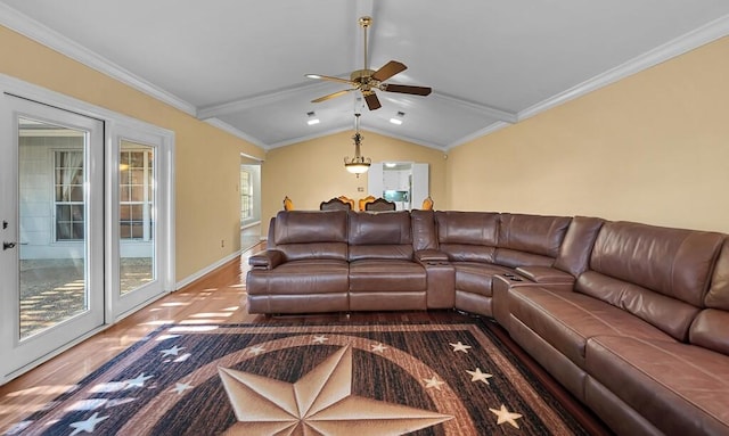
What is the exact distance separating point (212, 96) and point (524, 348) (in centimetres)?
457

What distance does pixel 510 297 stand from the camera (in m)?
3.00

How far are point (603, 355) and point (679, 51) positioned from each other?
2.53 meters

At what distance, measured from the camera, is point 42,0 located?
89.0 inches

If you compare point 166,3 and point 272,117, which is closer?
point 166,3

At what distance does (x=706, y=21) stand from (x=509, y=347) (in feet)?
9.06

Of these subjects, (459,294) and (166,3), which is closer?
(166,3)

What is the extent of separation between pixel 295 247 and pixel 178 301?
4.91 ft

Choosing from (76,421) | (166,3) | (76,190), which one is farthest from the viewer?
(76,190)

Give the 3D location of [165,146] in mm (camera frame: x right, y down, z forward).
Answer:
(-2442, -882, 4355)

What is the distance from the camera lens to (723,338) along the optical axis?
1.83 meters

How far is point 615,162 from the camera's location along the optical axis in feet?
11.4

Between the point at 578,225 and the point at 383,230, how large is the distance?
83.0 inches

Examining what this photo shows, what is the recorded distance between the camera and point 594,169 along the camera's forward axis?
3783 millimetres

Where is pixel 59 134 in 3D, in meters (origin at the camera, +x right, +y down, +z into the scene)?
(-2.48, -0.68, 2.88)

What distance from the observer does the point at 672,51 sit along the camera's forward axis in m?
2.82

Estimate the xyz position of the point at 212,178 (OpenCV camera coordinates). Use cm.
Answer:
(-246, -65, 575)

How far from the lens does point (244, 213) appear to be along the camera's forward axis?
12.6 meters

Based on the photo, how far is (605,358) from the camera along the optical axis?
182 cm

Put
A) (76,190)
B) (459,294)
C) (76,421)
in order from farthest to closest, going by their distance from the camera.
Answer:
1. (459,294)
2. (76,190)
3. (76,421)

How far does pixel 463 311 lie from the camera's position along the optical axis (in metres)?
3.78

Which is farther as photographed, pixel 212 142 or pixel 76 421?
pixel 212 142

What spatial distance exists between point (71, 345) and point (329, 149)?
7051mm
